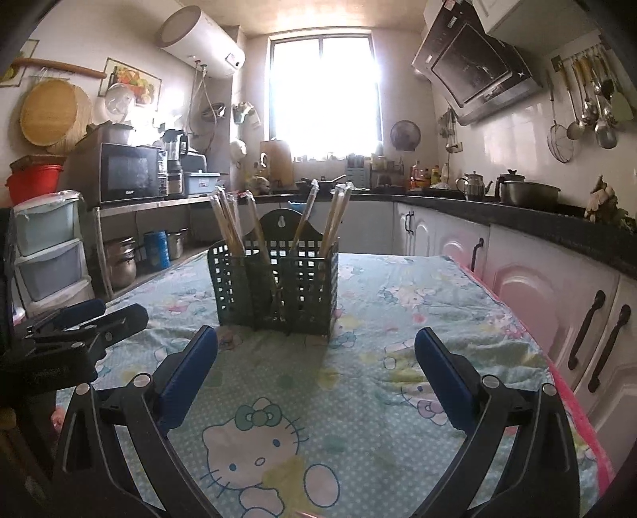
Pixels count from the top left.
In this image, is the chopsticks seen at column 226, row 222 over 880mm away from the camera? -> no
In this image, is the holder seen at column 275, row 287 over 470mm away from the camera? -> no
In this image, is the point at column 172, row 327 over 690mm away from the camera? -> no
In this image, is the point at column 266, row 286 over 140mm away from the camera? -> yes
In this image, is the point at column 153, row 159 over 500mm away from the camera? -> yes
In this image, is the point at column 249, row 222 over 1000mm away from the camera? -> yes
